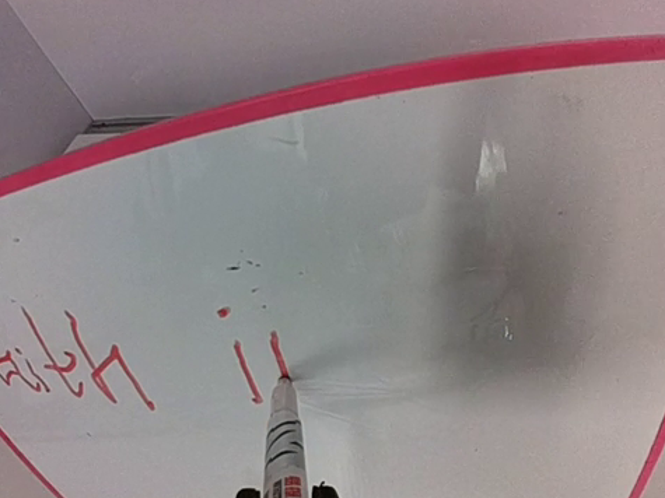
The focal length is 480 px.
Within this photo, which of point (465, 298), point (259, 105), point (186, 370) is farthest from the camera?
point (186, 370)

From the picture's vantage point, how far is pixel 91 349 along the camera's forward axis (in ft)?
0.56

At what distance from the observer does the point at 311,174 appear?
0.404 feet

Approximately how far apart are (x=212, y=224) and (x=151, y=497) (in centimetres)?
18.6

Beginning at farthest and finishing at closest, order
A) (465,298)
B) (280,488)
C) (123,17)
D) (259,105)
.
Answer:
1. (123,17)
2. (465,298)
3. (259,105)
4. (280,488)

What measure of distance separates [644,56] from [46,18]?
2.366ft

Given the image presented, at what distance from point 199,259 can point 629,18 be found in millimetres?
412

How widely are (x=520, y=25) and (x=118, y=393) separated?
1.395 feet

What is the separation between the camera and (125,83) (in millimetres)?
631

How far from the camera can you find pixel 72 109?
692mm

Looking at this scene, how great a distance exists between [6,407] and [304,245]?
0.664 ft

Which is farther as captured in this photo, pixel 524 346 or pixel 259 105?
pixel 524 346

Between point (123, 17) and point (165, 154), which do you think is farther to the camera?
point (123, 17)

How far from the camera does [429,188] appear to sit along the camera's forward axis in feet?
0.40

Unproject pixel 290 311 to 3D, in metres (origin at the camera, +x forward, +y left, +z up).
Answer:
(0.147, 0.013, -0.019)

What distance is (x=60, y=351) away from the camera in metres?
0.17

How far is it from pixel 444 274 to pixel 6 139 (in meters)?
0.71

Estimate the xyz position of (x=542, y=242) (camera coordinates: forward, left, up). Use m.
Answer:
(0.125, -0.058, 0.002)

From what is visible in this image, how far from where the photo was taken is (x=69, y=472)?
0.768 ft

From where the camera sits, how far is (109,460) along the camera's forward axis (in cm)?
21.6

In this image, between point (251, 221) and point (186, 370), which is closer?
point (251, 221)

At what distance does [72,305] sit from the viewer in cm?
15.9

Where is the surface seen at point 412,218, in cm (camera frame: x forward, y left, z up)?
(12.6, -2.1, 0.8)
